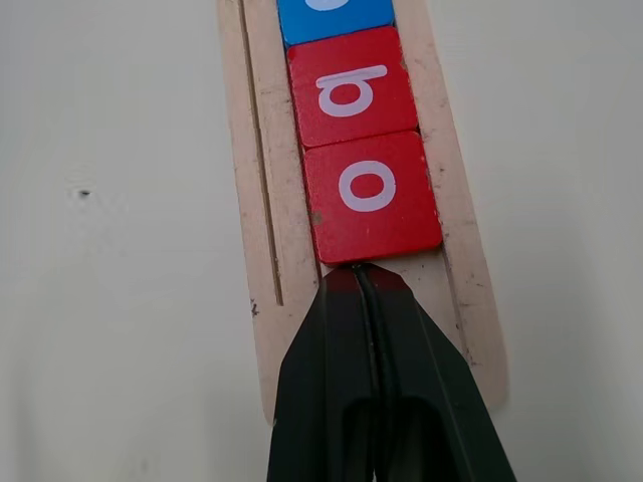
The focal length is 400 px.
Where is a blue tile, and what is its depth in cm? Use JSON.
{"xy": [308, 20], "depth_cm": 10.8}
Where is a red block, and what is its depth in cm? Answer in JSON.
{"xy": [349, 79], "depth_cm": 10.4}
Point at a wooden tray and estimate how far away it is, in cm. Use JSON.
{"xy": [449, 281], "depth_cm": 9.9}
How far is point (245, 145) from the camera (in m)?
0.110
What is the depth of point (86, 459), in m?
0.105
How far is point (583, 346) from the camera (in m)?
0.098
